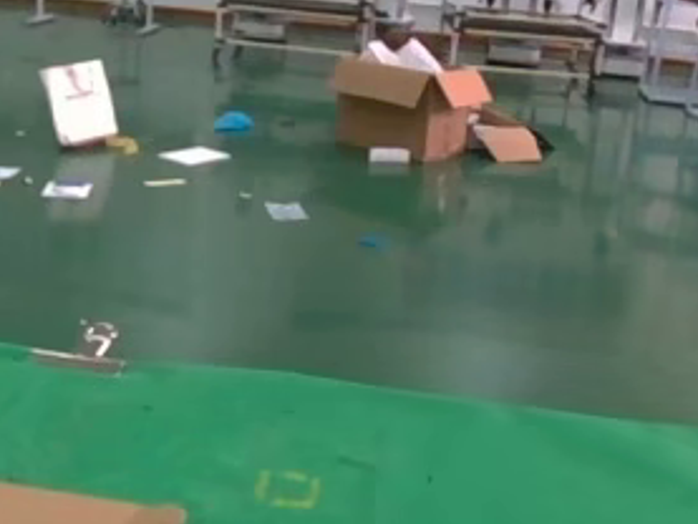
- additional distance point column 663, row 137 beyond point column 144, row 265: 1.66 m
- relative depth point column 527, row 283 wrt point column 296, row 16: -2.57 m
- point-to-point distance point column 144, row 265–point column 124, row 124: 1.48 m
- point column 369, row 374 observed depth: 2.40 m
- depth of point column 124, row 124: 4.21 m
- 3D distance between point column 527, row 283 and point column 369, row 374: 0.77 m
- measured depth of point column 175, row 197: 3.51 m
